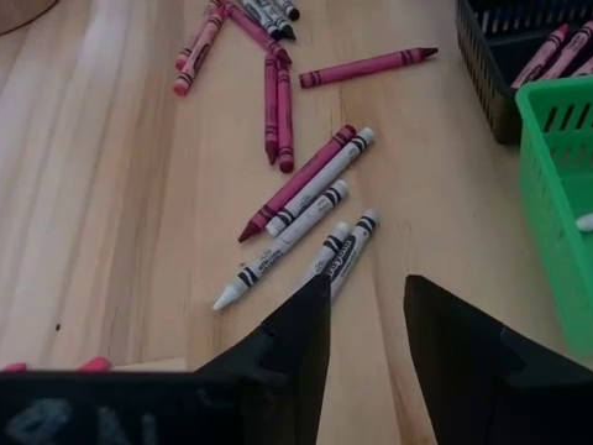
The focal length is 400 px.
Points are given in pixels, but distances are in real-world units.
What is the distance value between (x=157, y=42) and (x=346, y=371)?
0.284m

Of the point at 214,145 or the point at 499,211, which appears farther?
the point at 214,145

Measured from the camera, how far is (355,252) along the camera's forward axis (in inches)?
7.67

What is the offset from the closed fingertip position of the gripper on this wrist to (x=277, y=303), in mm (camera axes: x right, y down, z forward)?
(-30, 19, 88)

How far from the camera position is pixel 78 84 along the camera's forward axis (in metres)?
0.314

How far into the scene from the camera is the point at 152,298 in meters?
0.211

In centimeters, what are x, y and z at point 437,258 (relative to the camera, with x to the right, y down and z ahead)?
(6.9, 1.8, 18.9)

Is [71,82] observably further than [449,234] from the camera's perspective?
Yes

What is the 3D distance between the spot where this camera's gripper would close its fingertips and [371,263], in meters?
0.089

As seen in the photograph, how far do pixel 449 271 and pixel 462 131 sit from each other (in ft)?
0.288

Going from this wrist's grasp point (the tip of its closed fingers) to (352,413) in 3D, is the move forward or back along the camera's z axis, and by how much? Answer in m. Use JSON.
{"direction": "forward", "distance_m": 0.056}

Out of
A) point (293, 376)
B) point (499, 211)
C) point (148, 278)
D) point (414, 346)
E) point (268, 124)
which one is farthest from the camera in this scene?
point (268, 124)

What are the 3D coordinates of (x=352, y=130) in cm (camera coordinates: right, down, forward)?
(3.3, -5.4, 23.3)

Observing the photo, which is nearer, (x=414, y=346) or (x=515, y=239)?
(x=414, y=346)

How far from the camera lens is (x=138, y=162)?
0.261 m

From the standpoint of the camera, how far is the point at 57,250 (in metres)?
0.239

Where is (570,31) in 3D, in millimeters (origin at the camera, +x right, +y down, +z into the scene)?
(175, -123, 239)

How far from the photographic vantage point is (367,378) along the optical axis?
17.0 centimetres

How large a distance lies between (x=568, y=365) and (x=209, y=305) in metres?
0.169

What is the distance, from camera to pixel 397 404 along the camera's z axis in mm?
162

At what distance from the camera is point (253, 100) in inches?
10.55

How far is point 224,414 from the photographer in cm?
3.6

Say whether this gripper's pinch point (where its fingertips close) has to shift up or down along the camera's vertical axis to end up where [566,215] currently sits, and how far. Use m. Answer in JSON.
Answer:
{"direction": "up", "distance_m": 0.022}

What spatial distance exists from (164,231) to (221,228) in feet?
0.108

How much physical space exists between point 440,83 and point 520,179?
0.087 metres

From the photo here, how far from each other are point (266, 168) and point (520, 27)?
0.187m

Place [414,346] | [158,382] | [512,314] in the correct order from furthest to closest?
[512,314]
[414,346]
[158,382]
